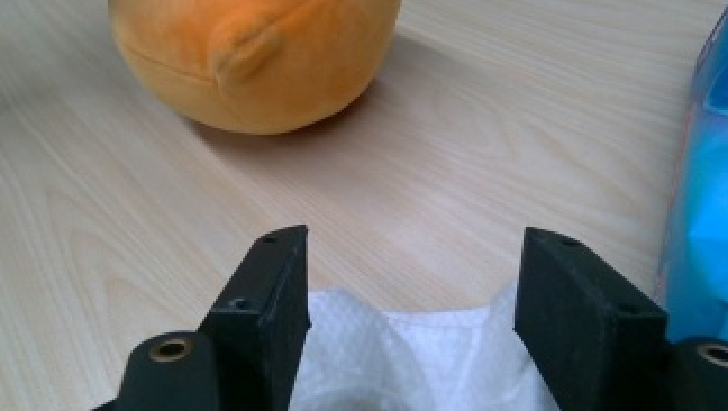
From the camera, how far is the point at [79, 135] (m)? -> The point at [79, 135] sits about 0.286 m away.
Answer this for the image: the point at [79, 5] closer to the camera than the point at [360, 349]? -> nope
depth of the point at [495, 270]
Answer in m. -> Somewhere near 0.184 m.
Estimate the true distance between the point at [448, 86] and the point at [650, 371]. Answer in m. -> 0.214 m or so.
